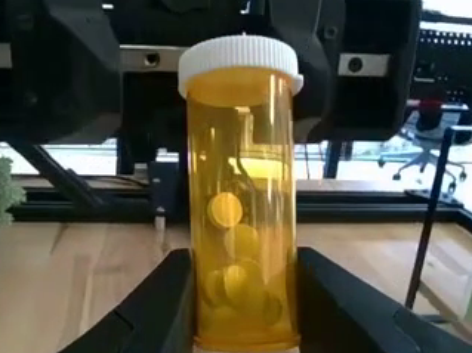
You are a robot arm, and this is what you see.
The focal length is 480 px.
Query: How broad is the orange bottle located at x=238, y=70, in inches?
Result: ~0.9 in
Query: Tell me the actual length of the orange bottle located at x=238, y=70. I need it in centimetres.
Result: ~6.4 cm
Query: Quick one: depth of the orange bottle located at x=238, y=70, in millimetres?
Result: ~101 mm
